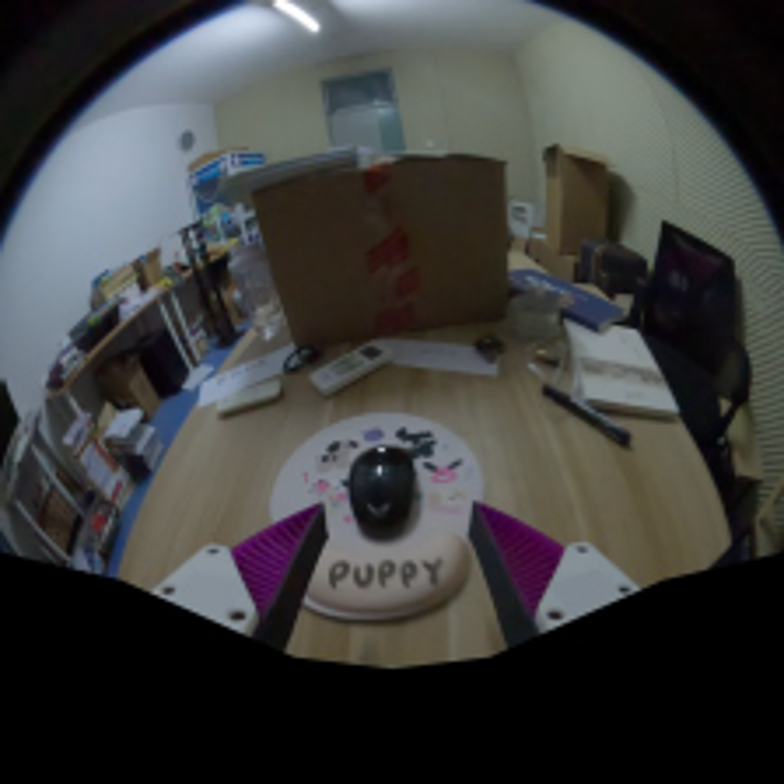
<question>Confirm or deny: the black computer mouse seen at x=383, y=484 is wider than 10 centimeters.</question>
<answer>No.</answer>
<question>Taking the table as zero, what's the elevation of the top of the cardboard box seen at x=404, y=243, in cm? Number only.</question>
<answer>30</answer>
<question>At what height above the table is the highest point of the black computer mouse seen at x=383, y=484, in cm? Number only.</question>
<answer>4</answer>
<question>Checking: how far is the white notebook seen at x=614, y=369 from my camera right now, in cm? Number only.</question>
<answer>38</answer>
